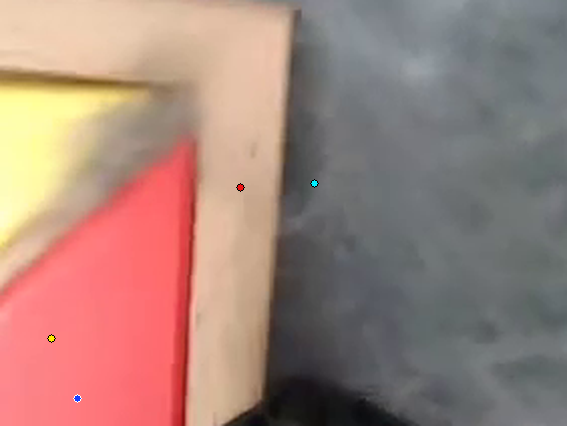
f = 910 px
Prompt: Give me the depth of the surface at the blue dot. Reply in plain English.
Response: From the viewpoint of this photo, the surface at the blue dot is 11.8cm away.

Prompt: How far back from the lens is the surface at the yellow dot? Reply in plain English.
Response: The depth of the surface at the yellow dot is 11.5cm.

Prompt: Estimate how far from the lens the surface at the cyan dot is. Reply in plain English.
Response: In camera coordinates, the surface at the cyan dot has a depth of 11.1cm.

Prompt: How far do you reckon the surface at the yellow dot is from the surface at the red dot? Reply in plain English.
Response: Going straight from the surface at the yellow dot to the surface at the red dot covers 3.2cm.

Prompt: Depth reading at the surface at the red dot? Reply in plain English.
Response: The distance between the lens and the surface at the red dot is 10.6cm.

